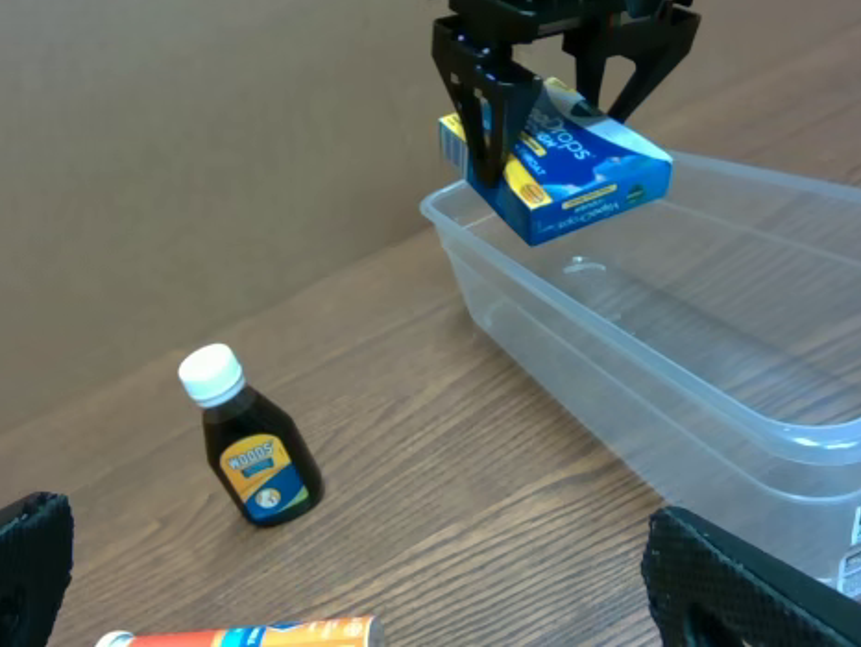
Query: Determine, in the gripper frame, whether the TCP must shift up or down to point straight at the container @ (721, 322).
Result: down
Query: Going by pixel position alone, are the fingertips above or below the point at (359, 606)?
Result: above
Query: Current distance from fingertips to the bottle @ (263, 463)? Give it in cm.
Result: approximately 24.1 cm
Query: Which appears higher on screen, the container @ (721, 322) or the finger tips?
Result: the container @ (721, 322)
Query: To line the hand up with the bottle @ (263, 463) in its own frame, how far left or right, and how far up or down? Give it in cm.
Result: left 5.1 cm, down 14.3 cm
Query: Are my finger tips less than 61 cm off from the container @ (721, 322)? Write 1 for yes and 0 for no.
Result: 1
